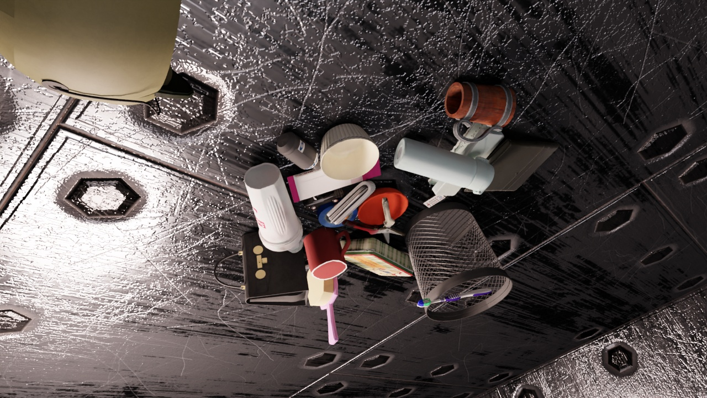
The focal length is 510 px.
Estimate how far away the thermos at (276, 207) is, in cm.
106.3
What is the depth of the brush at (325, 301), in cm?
128.6
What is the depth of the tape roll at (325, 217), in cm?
118.2
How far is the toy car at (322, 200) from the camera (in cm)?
109.4
